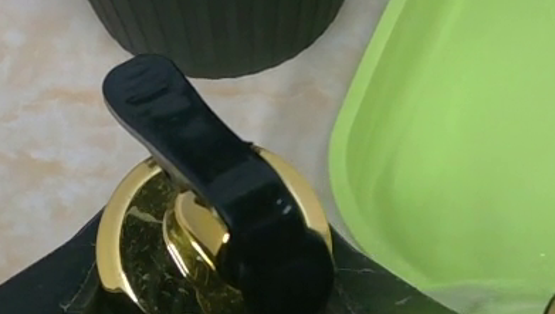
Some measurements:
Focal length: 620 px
Checking: how far is the point at (426, 39) from my camera right now?
[A] 597 mm
[B] 397 mm
B
What depth does the camera see the point at (427, 10) at?
[A] 620 mm
[B] 391 mm
B
Range to the point at (135, 110)?
[A] 116 mm
[B] 71 mm
B
Quick one: depth of the point at (541, 208)?
[A] 209 mm
[B] 367 mm
B
Along the viewing direction, how far away is the point at (4, 117)?
[A] 2784 mm
[B] 742 mm
[C] 1437 mm
[D] 383 mm
D
